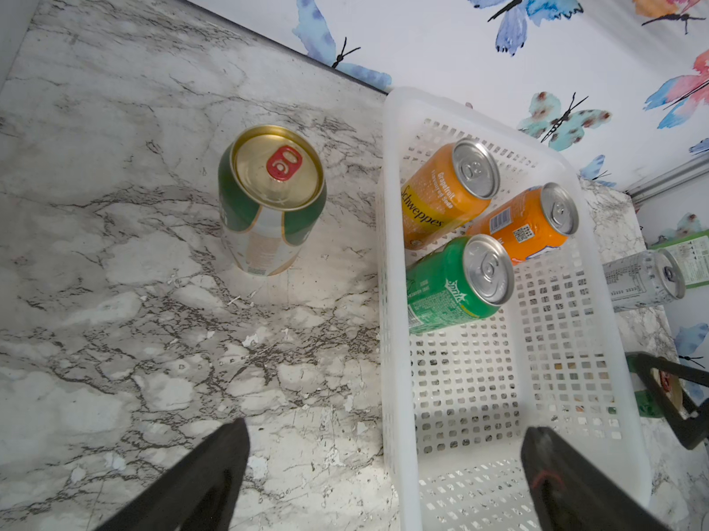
How far into the scene is the spot at pixel x=474, y=449, counting from the camera in m? Round it. Number only.
Answer:
0.30
Give me the range from the camera to the spot at pixel x=613, y=139. Report lengths in m. Round it. Number only.
Answer:
0.48
What's the depth of the gold-topped green-and-white can seen at x=270, y=202 in this frame in m? Round it. Number only.
Answer:
0.18
